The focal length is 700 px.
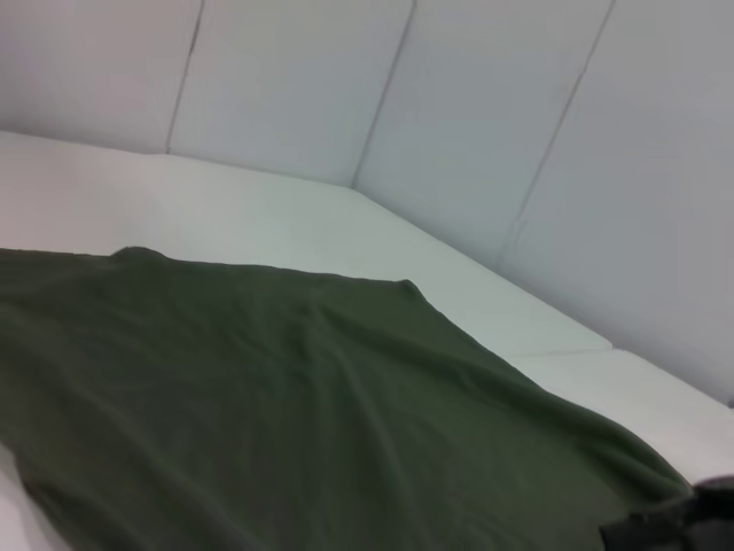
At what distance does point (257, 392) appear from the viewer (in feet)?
1.60

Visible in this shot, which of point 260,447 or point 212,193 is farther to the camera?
point 212,193

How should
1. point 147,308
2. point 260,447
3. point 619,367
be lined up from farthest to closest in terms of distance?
1. point 619,367
2. point 147,308
3. point 260,447

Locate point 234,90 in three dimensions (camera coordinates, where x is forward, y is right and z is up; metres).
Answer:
(1.080, -0.192, 0.293)

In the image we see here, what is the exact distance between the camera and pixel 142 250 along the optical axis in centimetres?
62.2

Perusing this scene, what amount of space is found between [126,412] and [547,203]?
81.3 centimetres

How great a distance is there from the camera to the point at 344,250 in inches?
35.72

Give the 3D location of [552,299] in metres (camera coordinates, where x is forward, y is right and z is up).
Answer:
(1.065, 0.293, -0.028)

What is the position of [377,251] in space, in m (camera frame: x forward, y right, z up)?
(0.959, 0.025, 0.039)

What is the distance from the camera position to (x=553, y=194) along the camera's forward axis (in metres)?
1.07

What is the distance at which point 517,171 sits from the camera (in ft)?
3.65

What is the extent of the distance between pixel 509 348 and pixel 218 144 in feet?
1.92

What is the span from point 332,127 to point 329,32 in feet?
0.53

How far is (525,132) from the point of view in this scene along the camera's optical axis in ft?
3.62

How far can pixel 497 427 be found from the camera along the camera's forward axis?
0.57m

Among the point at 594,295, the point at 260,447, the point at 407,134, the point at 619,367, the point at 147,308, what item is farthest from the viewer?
the point at 407,134

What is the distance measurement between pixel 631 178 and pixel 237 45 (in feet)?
1.98

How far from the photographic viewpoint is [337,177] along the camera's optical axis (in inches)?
51.05

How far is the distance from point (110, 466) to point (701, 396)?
726 millimetres

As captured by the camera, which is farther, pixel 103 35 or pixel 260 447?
pixel 103 35

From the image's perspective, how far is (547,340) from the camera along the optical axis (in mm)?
852

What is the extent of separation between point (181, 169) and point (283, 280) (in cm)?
37.8
